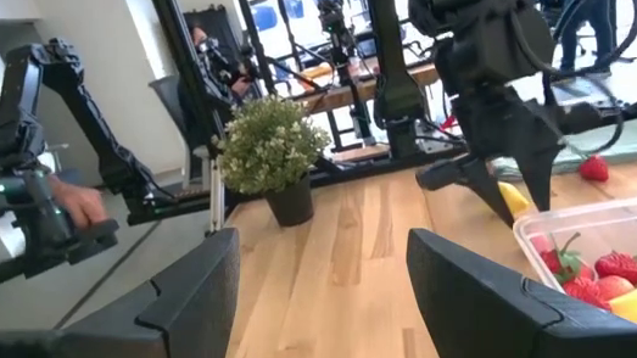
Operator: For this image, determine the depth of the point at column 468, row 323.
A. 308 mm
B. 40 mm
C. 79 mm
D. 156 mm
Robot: C
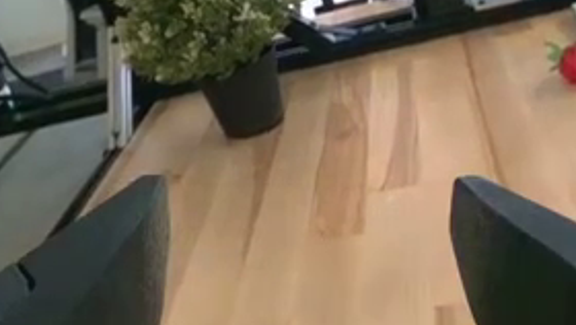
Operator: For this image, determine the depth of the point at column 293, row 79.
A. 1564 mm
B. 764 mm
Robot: B
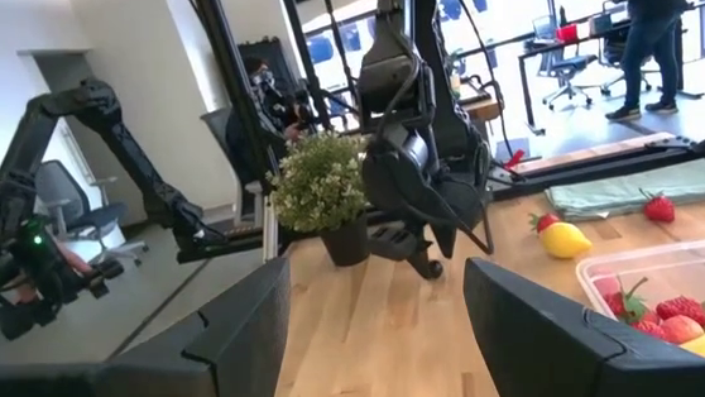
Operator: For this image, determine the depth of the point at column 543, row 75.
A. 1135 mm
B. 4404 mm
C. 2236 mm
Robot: B
